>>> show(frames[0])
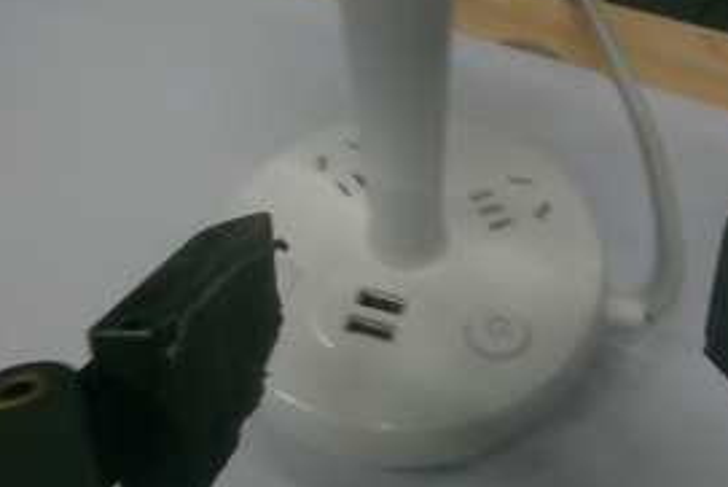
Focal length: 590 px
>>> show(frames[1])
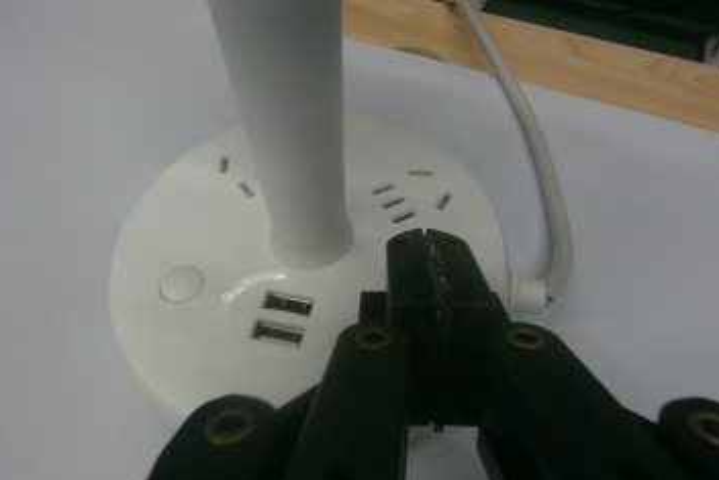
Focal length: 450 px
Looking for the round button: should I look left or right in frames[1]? Left
